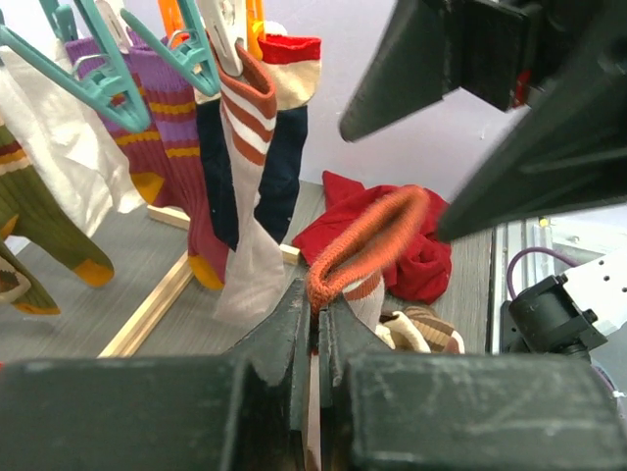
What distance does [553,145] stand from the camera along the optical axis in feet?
0.486

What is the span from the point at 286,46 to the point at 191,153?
15.9 centimetres

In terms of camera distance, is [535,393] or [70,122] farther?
[70,122]

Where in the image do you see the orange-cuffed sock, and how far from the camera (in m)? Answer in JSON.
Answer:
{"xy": [365, 246], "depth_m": 0.136}

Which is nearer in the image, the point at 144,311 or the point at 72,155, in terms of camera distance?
the point at 72,155

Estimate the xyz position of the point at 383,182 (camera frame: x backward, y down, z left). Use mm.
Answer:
(-780, -98, -129)

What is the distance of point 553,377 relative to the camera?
0.033 metres

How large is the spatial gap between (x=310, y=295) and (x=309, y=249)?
0.510 meters

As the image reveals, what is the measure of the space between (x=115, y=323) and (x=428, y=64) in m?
0.525

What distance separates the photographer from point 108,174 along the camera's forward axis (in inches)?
19.63

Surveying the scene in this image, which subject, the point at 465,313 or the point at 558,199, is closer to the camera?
the point at 558,199

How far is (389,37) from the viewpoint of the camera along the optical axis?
0.683 ft

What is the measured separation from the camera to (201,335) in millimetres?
562

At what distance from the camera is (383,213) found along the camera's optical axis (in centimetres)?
14.1

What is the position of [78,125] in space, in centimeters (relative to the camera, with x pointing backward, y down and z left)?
(-46.9, -12.2, 25.9)

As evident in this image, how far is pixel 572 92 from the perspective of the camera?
0.134 m

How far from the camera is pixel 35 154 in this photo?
452 mm

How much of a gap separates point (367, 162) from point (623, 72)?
638 mm
